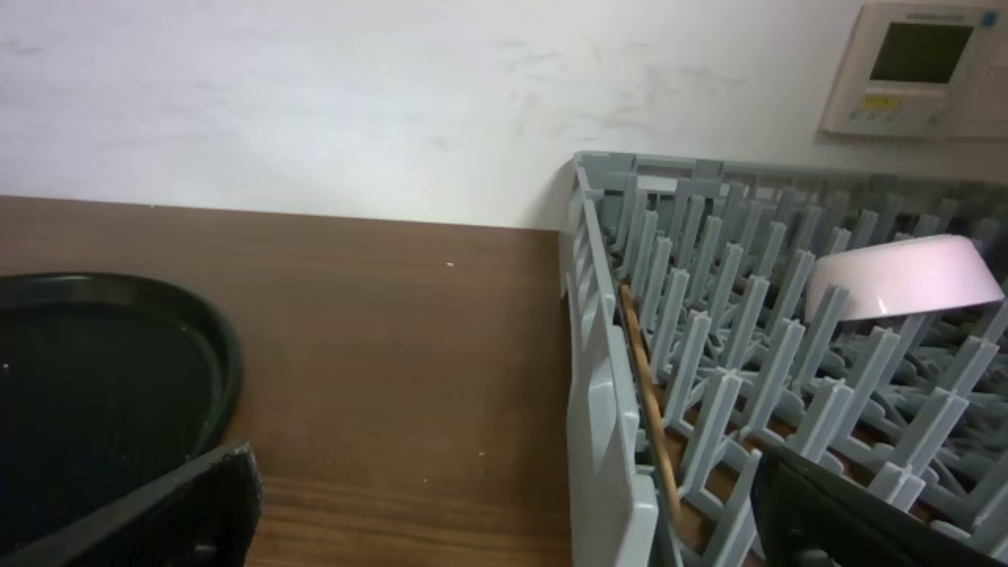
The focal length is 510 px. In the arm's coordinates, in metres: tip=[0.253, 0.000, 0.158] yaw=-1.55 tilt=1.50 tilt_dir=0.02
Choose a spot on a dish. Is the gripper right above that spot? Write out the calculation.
Dish: pixel (904, 276)
Going straight down, the gripper lands: below the image
Error right in the image ≈ 0.267 m
Error up in the image ≈ 0.229 m
Image right, in the arm's axes = (cos(yaw), sin(yaw)) = (cos(-1.55), sin(-1.55)) = (0.021, -1.000)
Image up, in the arm's axes = (-sin(yaw), cos(yaw)) = (1.000, 0.021)
Move = error right * image right + error up * image up = 0.267 * (0.021, -1.000) + 0.229 * (1.000, 0.021) = (0.235, -0.262) m
Goal = tip + move = (0.253, 0.000) + (0.235, -0.262) = (0.488, -0.262) m
Distance to move = sqrt(0.235^2 + (-0.262)^2) = 0.352 m
Lined up (within 0.02 m)? 0.352 >= 0.02, so no
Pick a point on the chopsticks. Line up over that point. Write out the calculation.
Chopsticks: pixel (646, 378)
Going straight down, the gripper lands: below the image
Error right in the image ≈ 0.105 m
Error up in the image ≈ 0.209 m
Image right, in the arm's axes = (cos(yaw), sin(yaw)) = (cos(-1.55), sin(-1.55)) = (0.021, -1.000)
Image up, in the arm's axes = (-sin(yaw), cos(yaw)) = (1.000, 0.021)
Move = error right * image right + error up * image up = 0.105 * (0.021, -1.000) + 0.209 * (1.000, 0.021) = (0.211, -0.101) m
Goal = tip + move = (0.253, 0.000) + (0.211, -0.101) = (0.464, -0.101) m
Distance to move = sqrt(0.211^2 + (-0.101)^2) = 0.234 m
Lined up already (within 0.02 m)? 0.234 >= 0.02, so no
